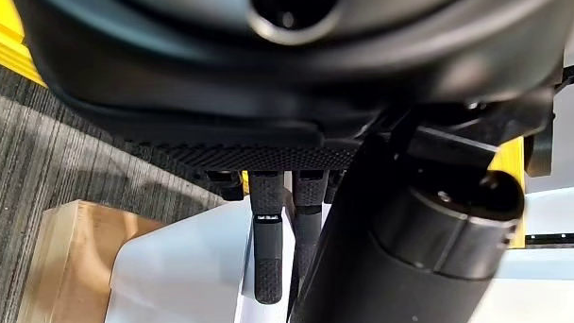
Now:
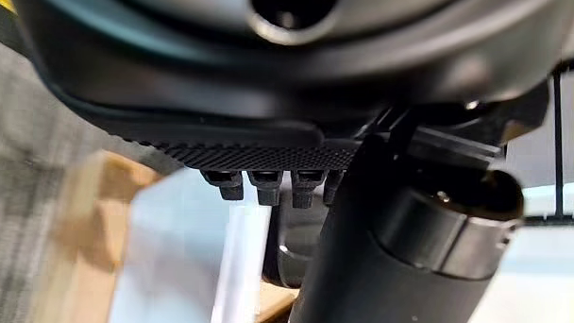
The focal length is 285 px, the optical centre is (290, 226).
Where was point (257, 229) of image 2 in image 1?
out of view
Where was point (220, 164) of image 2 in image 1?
on the gripper
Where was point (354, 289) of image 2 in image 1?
on the gripper
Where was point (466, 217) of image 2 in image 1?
on the gripper
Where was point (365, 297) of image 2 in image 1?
on the gripper
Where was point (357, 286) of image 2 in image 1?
on the gripper
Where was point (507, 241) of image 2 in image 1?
on the gripper
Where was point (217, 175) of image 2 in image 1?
on the gripper
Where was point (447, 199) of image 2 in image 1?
on the gripper
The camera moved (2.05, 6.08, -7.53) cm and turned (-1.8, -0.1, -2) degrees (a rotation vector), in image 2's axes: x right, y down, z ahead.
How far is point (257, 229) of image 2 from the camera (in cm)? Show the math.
Match in image 1: out of view, so can't triangulate
Depth by eye ~ 24.5 cm
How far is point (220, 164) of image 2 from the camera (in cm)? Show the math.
Match in image 1: it moves with the camera, so can't triangulate
Depth by eye ~ 9.4 cm
